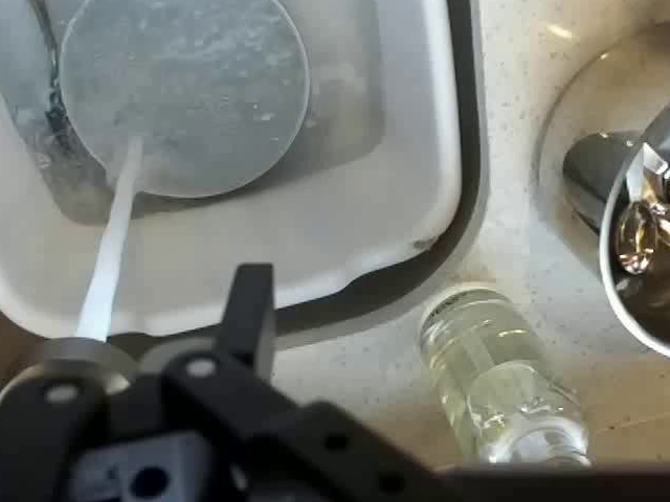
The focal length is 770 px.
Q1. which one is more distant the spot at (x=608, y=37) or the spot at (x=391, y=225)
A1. the spot at (x=391, y=225)

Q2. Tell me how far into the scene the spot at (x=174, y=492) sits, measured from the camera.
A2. approx. 118mm

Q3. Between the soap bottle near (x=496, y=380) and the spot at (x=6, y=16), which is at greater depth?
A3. the spot at (x=6, y=16)

